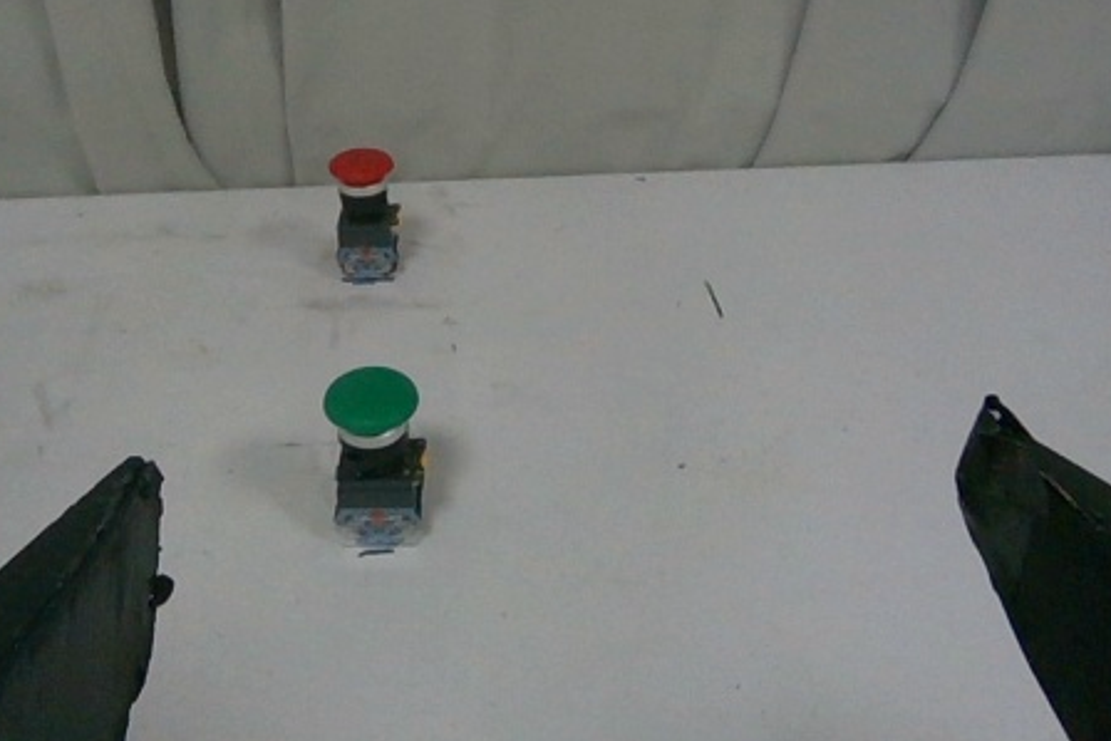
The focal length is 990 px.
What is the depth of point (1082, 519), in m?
0.083
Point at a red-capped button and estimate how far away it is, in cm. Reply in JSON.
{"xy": [358, 167], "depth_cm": 57.2}
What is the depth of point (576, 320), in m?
0.564
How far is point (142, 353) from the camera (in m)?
0.549
